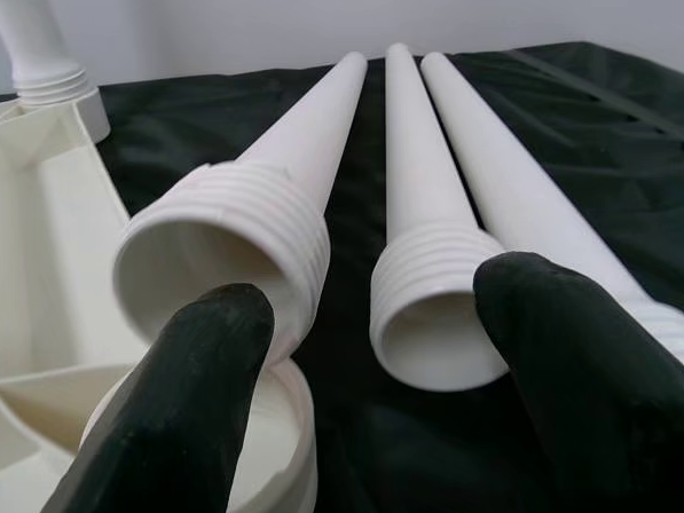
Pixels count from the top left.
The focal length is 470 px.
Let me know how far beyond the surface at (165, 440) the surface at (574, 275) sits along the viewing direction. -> Approx. 2.7 centimeters.
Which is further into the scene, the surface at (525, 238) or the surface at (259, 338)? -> The surface at (525, 238).
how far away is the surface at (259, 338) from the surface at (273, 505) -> Approx. 4.4 centimeters.
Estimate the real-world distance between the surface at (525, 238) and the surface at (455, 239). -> Approx. 3.5 centimeters.
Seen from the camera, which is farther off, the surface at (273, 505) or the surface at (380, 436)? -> The surface at (380, 436).
